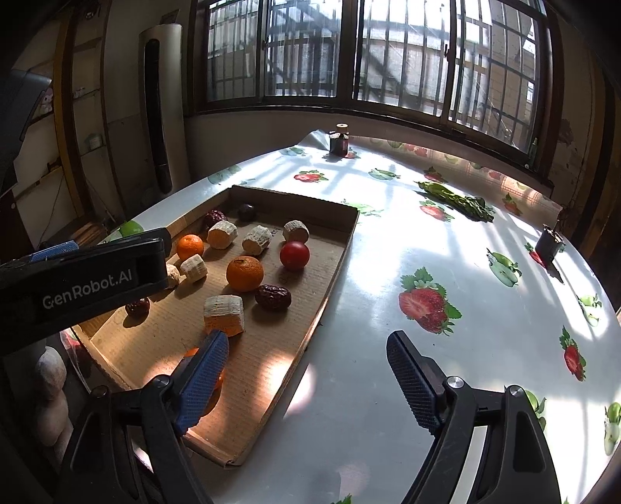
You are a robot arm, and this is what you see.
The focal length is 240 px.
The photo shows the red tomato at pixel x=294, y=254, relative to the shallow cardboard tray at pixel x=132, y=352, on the right.
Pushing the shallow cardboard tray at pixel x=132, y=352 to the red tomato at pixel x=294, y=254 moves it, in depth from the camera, farther
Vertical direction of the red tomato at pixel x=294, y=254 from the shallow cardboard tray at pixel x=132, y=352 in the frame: up
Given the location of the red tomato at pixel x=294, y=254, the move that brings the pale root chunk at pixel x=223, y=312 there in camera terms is 49mm to the right, 46mm up and 70mm forward.
